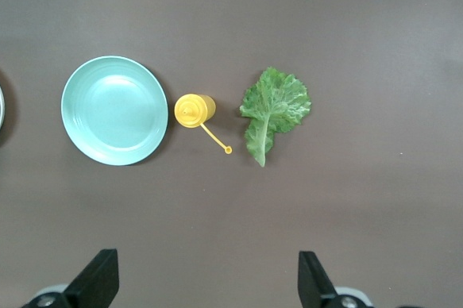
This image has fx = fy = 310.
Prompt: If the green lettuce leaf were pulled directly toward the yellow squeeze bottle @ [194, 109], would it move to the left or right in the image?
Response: left

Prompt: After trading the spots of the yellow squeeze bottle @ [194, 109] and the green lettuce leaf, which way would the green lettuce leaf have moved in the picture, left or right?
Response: left

